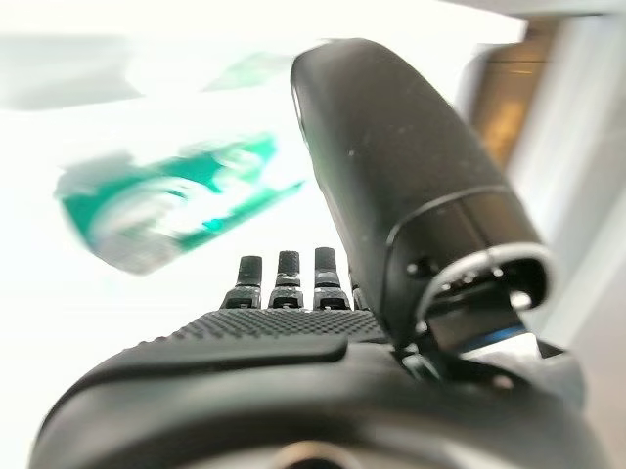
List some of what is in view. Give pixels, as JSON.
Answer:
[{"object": "green drink", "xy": [165, 202]}]

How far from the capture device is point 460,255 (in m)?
0.05

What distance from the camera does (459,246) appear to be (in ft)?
0.15
